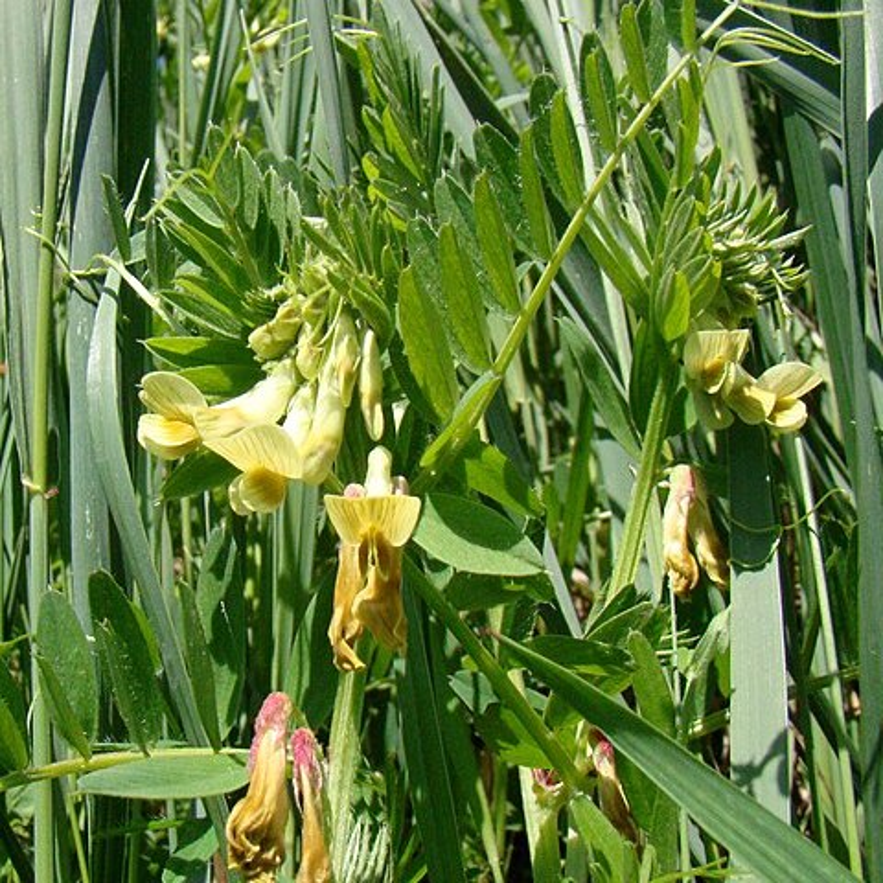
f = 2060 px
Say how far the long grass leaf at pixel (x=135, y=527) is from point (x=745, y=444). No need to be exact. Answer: 8cm
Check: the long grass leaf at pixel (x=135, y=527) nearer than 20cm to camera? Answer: no
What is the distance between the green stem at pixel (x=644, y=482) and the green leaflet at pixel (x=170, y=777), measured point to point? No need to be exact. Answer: 7cm
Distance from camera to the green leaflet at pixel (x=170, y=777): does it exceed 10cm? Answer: yes
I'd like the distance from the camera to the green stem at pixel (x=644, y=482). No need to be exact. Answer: 27cm
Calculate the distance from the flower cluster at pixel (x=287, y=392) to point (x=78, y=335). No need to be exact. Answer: 6cm
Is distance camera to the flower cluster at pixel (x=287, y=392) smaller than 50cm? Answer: yes
